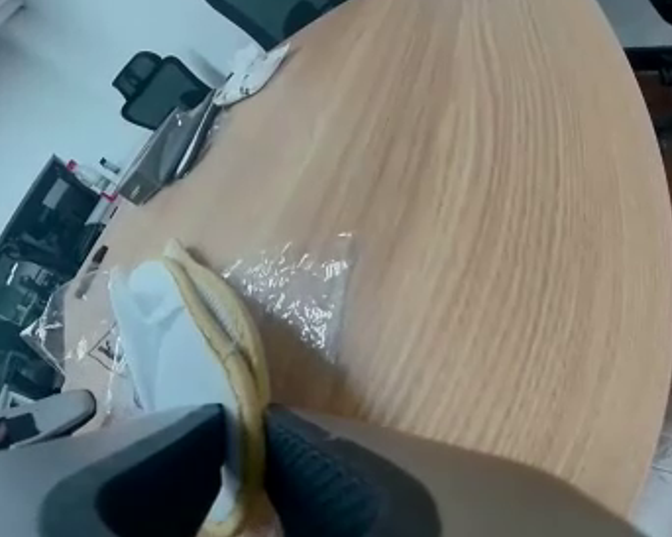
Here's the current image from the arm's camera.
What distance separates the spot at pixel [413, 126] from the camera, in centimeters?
That's 18.4 cm.
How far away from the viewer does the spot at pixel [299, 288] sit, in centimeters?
About 16.9 cm from the camera.
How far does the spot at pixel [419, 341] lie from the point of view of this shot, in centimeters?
Looks like 11.8 cm.
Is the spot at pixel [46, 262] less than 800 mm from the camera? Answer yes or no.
no
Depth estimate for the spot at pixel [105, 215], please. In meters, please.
Depth: 1.551 m.
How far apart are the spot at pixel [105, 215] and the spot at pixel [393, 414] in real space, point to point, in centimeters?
Just about 213.4 cm.
